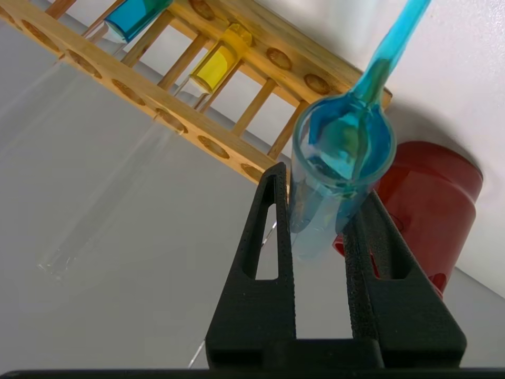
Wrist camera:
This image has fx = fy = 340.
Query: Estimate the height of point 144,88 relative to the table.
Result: 8.4 centimeters
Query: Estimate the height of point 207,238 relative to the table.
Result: 13.3 centimeters
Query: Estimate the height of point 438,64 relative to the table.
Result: 0.0 centimeters
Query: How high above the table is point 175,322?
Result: 23.0 centimeters
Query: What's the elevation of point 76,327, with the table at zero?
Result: 28.5 centimeters
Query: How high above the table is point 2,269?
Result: 27.1 centimeters
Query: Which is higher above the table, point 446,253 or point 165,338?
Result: point 165,338
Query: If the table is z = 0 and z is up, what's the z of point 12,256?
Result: 25.5 centimeters
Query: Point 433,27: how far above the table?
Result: 0.0 centimeters
